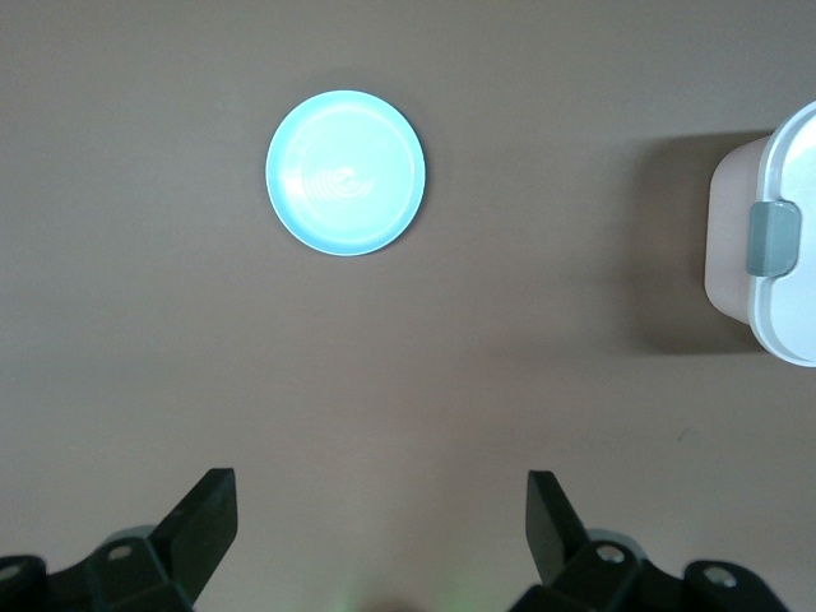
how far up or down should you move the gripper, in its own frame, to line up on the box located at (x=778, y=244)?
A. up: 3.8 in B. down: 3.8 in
A
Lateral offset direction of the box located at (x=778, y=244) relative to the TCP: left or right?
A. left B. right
B
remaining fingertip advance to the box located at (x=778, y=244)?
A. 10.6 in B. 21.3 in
A
